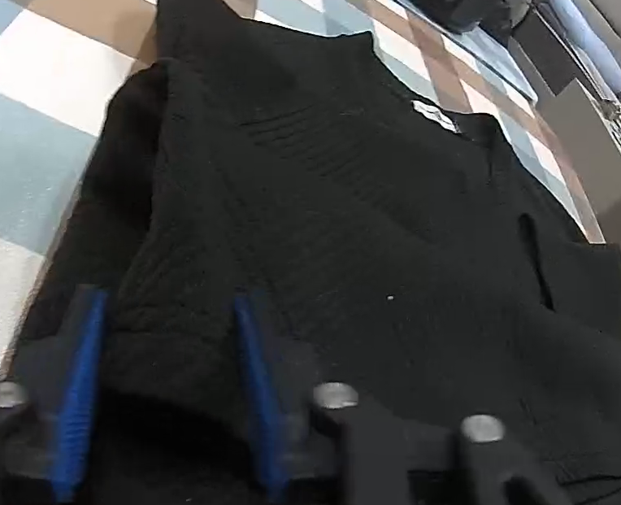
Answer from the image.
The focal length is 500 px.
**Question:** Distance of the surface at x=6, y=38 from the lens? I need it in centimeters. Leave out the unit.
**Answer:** 20.8

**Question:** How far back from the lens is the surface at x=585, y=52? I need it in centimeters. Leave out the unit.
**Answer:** 256.2

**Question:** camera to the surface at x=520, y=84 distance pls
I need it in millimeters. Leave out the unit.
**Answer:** 1288

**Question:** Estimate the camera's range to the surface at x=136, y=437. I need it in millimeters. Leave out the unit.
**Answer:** 129

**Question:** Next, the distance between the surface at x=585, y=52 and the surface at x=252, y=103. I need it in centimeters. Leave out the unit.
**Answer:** 306.9

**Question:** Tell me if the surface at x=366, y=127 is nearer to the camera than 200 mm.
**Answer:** Nope

